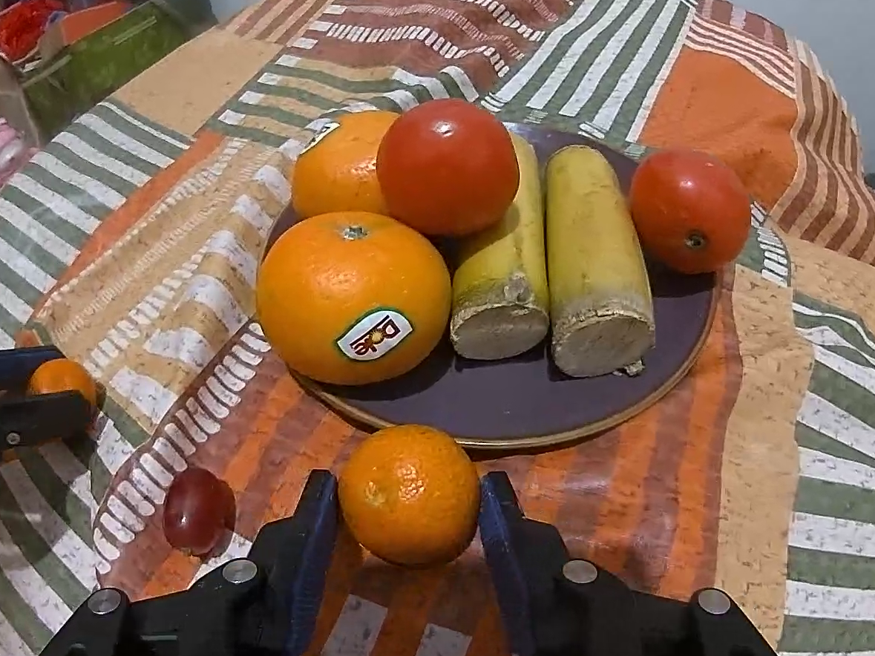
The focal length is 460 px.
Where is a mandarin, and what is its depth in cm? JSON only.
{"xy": [410, 492], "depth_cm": 10.6}
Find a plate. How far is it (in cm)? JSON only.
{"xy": [513, 414], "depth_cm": 13.8}
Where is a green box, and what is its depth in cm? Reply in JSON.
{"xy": [98, 60], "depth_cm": 84.8}
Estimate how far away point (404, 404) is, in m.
0.14
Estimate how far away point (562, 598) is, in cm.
7.2
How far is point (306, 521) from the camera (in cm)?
9.6
